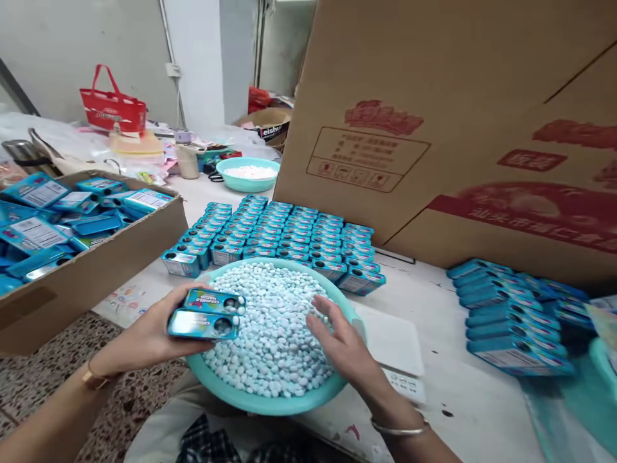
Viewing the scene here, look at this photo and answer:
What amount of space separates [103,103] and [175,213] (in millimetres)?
855

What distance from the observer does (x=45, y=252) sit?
0.281 metres

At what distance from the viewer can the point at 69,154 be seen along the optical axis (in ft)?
1.760

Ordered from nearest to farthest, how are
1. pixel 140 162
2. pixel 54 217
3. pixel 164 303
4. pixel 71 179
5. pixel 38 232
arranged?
1. pixel 164 303
2. pixel 38 232
3. pixel 54 217
4. pixel 71 179
5. pixel 140 162

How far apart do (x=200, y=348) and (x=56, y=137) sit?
3.606 ft

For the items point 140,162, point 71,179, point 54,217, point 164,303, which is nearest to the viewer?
point 164,303

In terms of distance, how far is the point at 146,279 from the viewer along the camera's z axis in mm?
421

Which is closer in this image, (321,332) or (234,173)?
(321,332)

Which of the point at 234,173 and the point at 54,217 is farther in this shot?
the point at 234,173

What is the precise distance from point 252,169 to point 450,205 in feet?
2.655

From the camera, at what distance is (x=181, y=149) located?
2.401ft

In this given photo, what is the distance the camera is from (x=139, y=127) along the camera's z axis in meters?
0.804

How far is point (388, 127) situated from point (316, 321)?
52.4 centimetres

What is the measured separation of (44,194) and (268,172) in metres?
0.860

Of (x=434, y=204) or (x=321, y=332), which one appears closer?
(x=321, y=332)

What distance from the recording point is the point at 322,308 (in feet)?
1.173

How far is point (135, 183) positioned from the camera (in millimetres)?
474

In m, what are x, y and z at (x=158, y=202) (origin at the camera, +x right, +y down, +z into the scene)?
(-0.365, -0.096, 0.415)

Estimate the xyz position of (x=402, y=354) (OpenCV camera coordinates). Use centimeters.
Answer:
(17.1, 31.7, 45.7)

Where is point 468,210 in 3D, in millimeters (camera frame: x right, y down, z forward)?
(357, -67, 594)

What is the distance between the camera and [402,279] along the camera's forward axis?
67.4 cm

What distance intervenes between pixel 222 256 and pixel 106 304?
29.7cm

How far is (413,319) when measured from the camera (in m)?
0.574
